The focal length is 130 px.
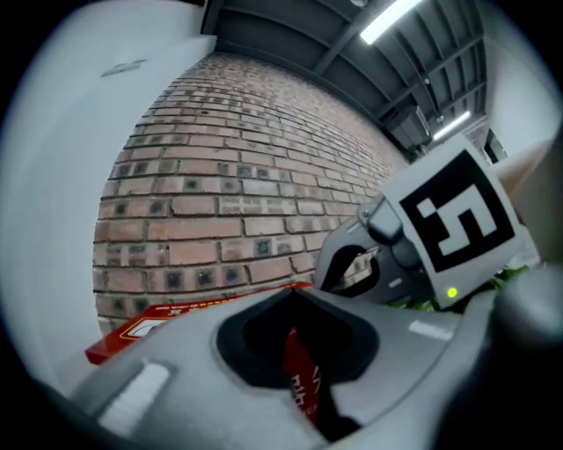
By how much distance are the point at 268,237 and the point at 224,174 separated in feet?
0.749

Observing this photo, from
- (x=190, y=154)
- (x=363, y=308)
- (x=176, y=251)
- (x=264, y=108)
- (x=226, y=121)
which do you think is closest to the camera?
(x=363, y=308)

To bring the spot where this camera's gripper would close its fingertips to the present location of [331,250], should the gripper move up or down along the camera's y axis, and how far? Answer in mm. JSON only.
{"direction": "up", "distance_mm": 24}

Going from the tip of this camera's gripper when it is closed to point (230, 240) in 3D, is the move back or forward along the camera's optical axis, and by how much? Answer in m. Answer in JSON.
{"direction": "forward", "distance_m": 0.208}

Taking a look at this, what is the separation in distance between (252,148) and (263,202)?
217 mm

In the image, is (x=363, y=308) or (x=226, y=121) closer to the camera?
(x=363, y=308)

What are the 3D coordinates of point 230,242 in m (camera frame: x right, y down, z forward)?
(-0.141, 0.048, 0.315)

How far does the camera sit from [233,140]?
41.0 centimetres

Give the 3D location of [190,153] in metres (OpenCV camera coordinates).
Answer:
(-0.295, -0.215, 0.328)

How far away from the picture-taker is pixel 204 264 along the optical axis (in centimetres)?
27.4

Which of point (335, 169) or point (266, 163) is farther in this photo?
point (335, 169)

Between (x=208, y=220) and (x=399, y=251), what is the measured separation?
0.362 m

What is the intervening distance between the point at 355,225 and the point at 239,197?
0.322 metres

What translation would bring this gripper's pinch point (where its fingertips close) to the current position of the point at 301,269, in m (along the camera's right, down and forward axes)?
(0.036, 0.083, 0.268)

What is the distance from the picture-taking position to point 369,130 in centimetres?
139.1

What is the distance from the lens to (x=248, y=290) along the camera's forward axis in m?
0.297

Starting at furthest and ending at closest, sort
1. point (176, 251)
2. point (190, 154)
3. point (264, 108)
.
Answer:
1. point (264, 108)
2. point (190, 154)
3. point (176, 251)

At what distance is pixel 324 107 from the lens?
91.0 centimetres

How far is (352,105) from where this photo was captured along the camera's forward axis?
154.0 centimetres

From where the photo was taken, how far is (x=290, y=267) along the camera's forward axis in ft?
1.198

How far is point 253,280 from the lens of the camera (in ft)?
1.017

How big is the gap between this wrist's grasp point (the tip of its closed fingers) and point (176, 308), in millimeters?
258

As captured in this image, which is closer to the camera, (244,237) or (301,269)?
(244,237)

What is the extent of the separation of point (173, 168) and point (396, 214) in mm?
475

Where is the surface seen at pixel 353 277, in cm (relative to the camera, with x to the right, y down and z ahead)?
(25.6, 20.9, 46.0)

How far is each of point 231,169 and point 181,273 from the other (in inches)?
12.49

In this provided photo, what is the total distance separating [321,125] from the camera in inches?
29.07
